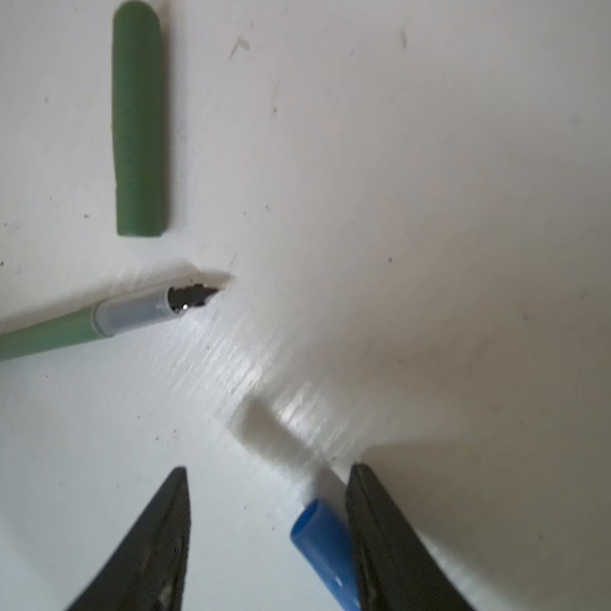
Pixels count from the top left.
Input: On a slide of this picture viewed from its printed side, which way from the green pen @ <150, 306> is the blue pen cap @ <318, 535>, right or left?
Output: Right
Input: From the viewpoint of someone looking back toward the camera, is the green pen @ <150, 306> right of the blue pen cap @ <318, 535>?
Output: Yes
